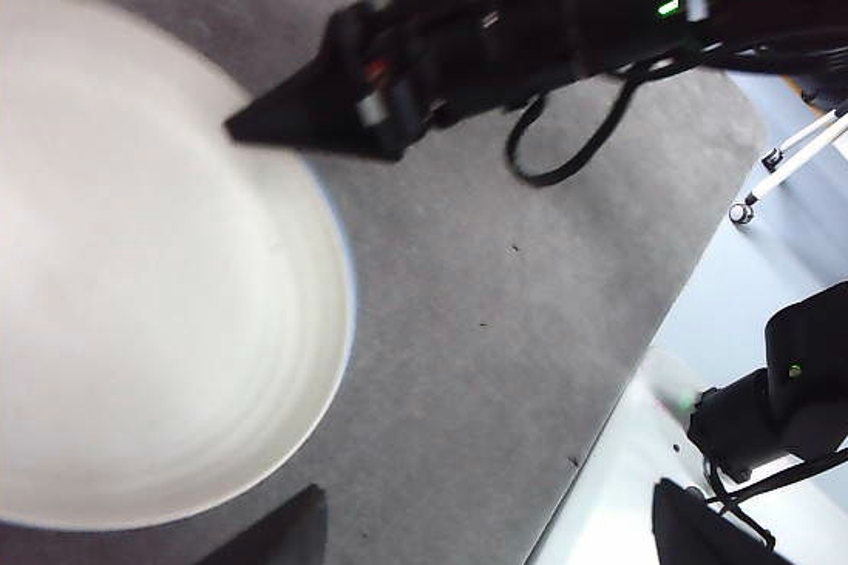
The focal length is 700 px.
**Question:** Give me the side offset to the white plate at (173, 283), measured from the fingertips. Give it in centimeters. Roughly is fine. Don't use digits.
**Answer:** Fourteen centimetres to the left.

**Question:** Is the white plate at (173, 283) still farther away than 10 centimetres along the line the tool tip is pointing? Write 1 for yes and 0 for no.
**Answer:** 1

